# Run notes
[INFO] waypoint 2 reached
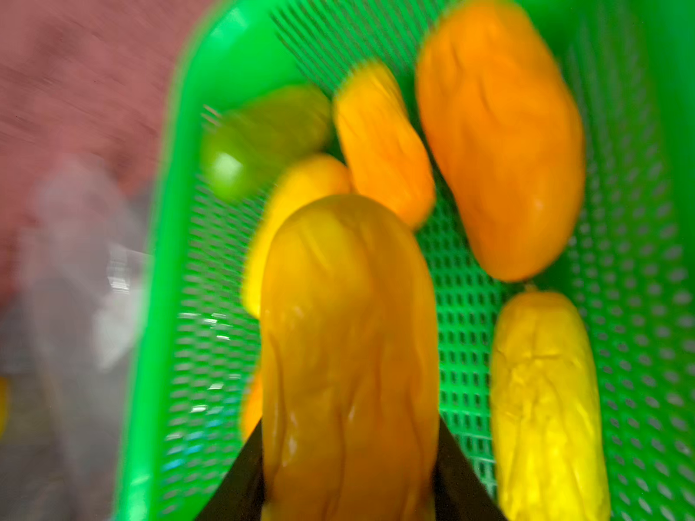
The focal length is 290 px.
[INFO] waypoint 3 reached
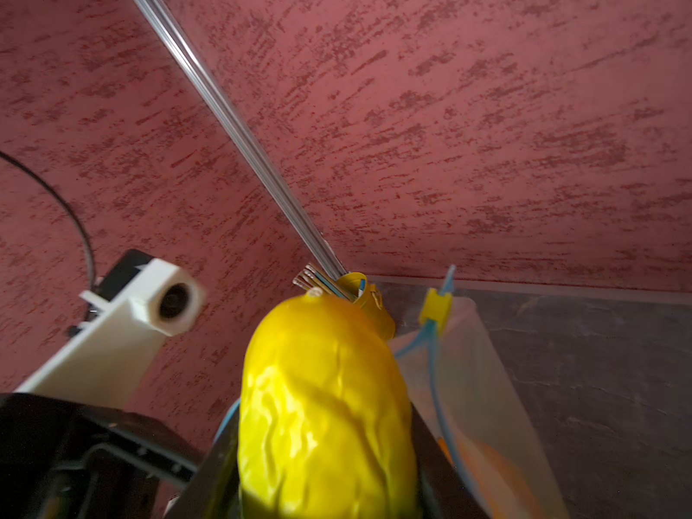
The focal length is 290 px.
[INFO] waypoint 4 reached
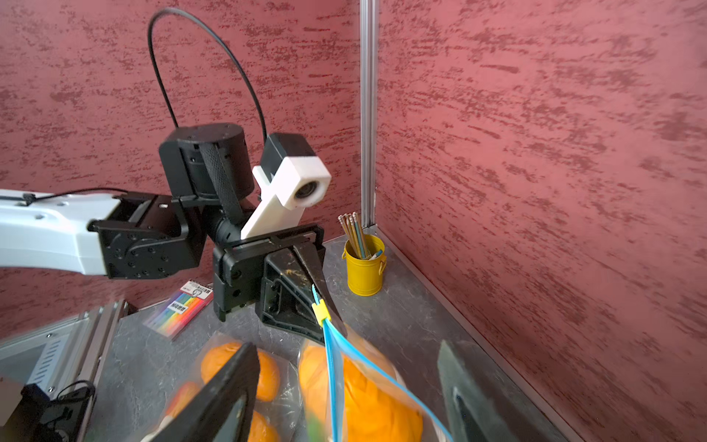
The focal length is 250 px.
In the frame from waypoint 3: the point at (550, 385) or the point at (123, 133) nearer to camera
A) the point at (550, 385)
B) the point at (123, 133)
A
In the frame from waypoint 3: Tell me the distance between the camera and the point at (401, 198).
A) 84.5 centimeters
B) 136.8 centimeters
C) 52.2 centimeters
C
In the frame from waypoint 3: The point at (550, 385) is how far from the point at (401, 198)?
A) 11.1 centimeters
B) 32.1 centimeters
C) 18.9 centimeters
B
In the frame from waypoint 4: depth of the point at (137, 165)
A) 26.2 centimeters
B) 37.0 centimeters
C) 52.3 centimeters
C
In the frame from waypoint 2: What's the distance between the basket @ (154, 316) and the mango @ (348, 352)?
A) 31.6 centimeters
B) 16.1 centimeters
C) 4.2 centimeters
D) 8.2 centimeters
B
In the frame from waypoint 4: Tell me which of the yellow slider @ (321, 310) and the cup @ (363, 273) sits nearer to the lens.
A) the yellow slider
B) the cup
A
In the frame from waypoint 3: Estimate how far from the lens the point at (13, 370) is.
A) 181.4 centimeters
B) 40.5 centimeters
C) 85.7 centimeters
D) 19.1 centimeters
B
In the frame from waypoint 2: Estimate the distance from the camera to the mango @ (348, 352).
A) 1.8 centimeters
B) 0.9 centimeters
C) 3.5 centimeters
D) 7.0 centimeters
D
